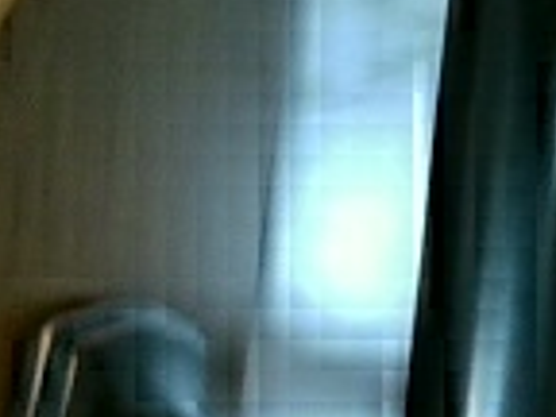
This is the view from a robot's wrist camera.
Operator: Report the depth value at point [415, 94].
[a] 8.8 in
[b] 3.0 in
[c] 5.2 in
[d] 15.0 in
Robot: [a]
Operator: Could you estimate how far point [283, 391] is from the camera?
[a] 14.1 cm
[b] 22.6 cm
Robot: [b]
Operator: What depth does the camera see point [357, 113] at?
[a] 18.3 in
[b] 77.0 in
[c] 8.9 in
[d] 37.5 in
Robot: [c]
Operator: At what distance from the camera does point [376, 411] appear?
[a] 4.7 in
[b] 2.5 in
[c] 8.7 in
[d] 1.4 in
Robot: [c]
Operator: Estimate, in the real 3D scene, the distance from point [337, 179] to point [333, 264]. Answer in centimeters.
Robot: 1.6 cm.
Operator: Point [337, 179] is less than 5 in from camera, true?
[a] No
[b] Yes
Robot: [a]
